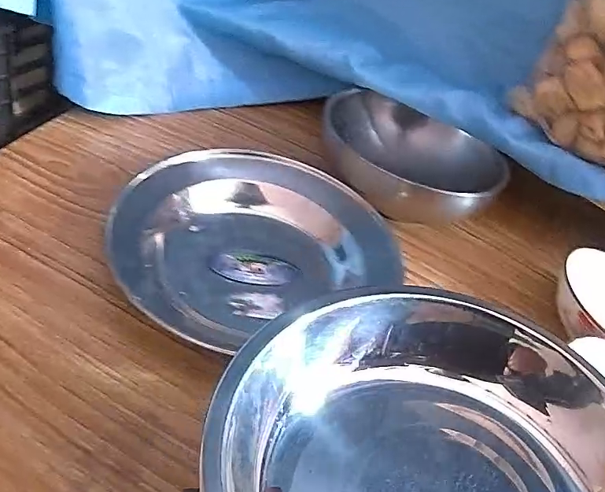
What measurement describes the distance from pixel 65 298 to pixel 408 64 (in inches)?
11.12

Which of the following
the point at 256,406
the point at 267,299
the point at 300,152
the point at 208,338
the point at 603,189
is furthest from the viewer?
the point at 300,152

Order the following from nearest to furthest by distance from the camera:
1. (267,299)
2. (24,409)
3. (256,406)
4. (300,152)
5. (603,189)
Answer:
1. (256,406)
2. (24,409)
3. (267,299)
4. (603,189)
5. (300,152)

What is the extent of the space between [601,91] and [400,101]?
13.6 centimetres

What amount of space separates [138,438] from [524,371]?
0.512 feet

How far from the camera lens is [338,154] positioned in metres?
0.35

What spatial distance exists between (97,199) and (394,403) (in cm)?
21.7

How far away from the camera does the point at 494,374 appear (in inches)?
8.38

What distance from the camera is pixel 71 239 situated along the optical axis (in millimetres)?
303

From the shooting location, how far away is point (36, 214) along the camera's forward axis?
0.31 metres

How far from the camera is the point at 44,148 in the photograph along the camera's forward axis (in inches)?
14.18

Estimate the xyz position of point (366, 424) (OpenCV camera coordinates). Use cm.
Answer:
(2.2, 5.9, 19.2)

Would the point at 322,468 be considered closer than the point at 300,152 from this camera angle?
Yes

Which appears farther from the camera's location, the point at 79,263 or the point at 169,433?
the point at 79,263

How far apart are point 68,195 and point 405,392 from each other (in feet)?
0.75

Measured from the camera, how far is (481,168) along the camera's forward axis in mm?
382

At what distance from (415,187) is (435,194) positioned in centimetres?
1.2

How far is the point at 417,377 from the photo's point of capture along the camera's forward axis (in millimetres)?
209

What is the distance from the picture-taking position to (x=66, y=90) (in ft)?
1.21

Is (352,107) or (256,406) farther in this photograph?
(352,107)

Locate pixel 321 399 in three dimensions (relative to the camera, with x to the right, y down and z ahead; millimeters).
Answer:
(7, 50, 188)

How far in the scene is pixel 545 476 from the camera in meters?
0.19

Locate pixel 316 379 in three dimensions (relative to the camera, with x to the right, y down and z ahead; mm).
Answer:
(5, 43, 188)
